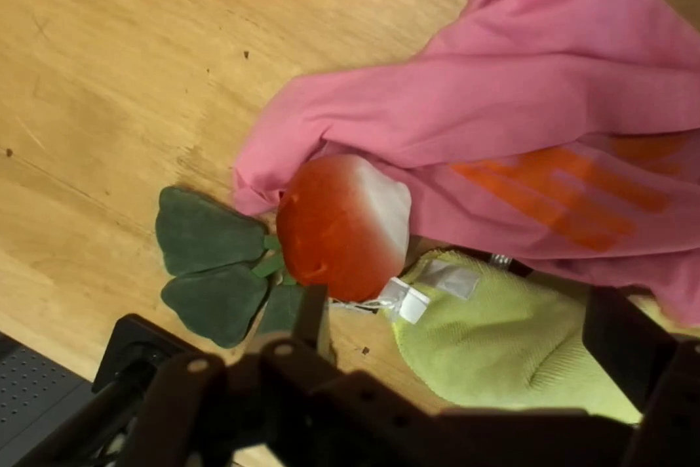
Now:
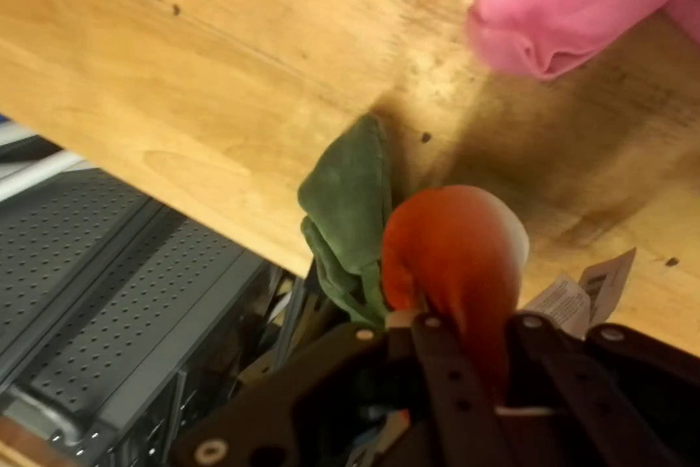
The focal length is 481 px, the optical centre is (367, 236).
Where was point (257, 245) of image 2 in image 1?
[50, 351]
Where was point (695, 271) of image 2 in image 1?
[381, 357]
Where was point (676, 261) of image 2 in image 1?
[368, 349]
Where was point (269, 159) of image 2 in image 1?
[71, 271]
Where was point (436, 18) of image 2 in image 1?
[199, 176]
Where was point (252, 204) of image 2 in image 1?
[52, 312]
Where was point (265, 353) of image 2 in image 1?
out of view
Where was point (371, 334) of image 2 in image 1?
on the gripper
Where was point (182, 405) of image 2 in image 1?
out of view
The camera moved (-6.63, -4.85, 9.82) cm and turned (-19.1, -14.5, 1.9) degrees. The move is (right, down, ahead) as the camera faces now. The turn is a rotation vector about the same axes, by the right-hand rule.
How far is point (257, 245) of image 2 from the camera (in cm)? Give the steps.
Same point in image 1: (50, 351)
Lens distortion: small
Without the rotation = (50, 351) rotated by (19.1, 14.5, -1.9) degrees = (209, 191)
Parallax in y = 191 - 245 = -54 px
Pixels from centre = 191 - 236 = -45 px
Depth = (focal length * move down - pixels from centre * move ahead) / parallax = (481 * (-4.85) - (-45) * 9.82) / (-54) = (-2332.85 - (-441.9)) / (-54) = -1890.95 / (-54) = 35.0 cm
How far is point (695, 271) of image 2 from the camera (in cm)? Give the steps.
Same point in image 1: (381, 357)
Lens distortion: small
Without the rotation = (381, 357) rotated by (19.1, 14.5, -1.9) degrees = (507, 192)
Parallax in x = 507 - 695 = -188 px
Pixels from centre = 507 - 367 = 140 px
Depth = (focal length * move right - pixels from centre * move ahead) / parallax = (481 * (-6.63) - 140 * 9.82) / (-188) = (-3189.03 - 1374.8) / (-188) = -4563.83 / (-188) = 24.3 cm
